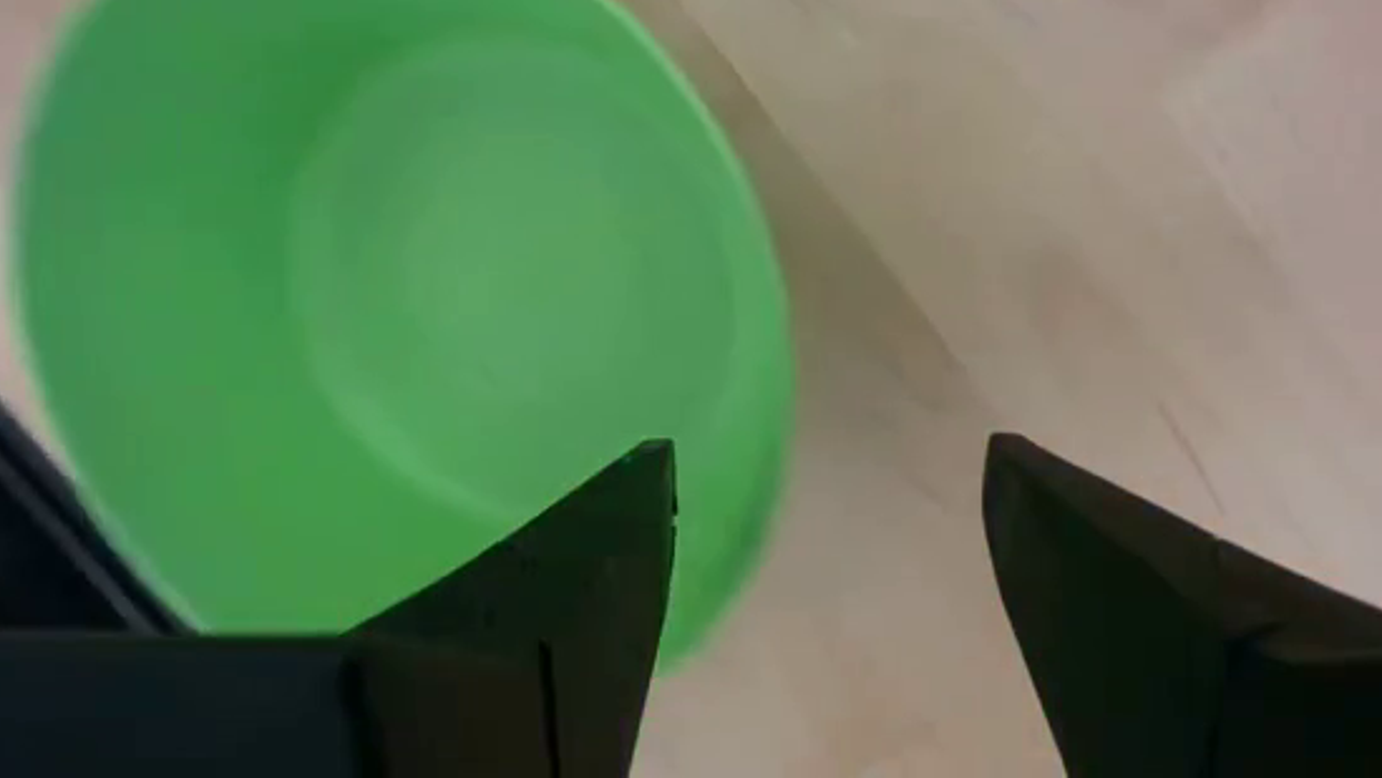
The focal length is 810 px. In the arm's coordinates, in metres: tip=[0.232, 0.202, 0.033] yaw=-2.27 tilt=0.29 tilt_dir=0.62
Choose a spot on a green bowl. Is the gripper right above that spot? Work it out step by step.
Green bowl: at (396, 273)
Going straight down, the gripper lands at: (859, 378)
Error right in the picture ~ -0.086 m
Error up in the picture ~ 0.015 m
Picture right, in the arm's axes = (cos(yaw), sin(yaw)) = (cos(-2.27), sin(-2.27)) = (-0.644, -0.765)
Picture up, in the arm's axes = (-sin(yaw), cos(yaw)) = (0.765, -0.644)
Move = error right * picture right + error up * picture up = -0.086 * (-0.644, -0.765) + 0.015 * (0.765, -0.644) = (0.067, 0.056) m
Goal = tip + move = (0.232, 0.202) + (0.067, 0.056) = (0.299, 0.258) m
Distance to move = sqrt(0.067**2 + 0.056**2) = 0.087 m
Lined up (within 0.02 m)? 0.087 >= 0.02, so no
